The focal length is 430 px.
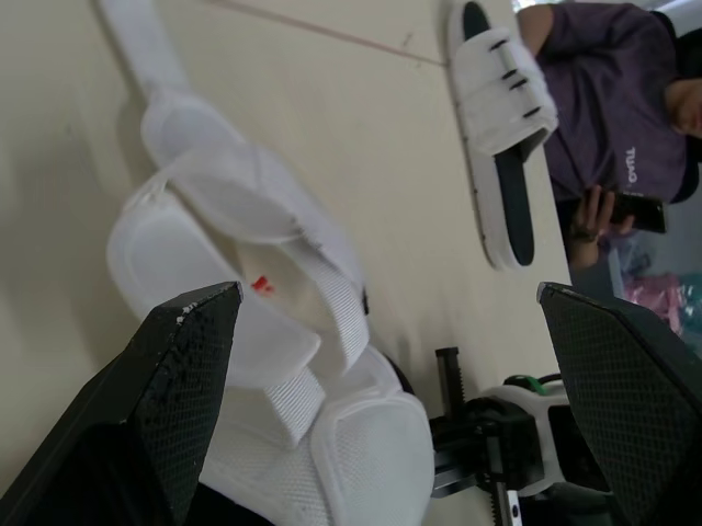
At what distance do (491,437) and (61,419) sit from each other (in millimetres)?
219

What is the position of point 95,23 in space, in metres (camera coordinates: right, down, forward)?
(-0.099, -0.093, 0.164)

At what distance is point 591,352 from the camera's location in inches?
3.18

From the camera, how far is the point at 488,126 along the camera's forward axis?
1.247ft

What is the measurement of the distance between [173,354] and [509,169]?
40.1cm

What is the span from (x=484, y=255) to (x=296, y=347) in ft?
0.994

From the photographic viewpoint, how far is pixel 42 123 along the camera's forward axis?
145 millimetres

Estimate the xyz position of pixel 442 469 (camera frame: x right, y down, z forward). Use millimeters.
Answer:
(47, 107, 223)

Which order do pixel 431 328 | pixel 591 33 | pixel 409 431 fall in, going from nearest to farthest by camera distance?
pixel 409 431, pixel 431 328, pixel 591 33

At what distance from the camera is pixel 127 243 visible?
131 mm

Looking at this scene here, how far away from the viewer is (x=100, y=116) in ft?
0.523

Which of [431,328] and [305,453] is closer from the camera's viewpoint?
[305,453]

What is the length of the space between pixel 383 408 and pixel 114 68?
167 millimetres

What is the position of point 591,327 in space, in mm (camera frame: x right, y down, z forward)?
(45, 12, 81)

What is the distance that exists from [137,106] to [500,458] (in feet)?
0.788

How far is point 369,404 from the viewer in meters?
0.157

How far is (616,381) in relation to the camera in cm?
7.3

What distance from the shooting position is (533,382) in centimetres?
26.8

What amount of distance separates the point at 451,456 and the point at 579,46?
1038mm

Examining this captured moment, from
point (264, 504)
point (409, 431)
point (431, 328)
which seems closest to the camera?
point (264, 504)

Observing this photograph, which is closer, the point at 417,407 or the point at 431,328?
the point at 417,407

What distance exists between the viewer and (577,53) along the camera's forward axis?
96.0 centimetres

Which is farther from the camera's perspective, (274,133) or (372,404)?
(274,133)
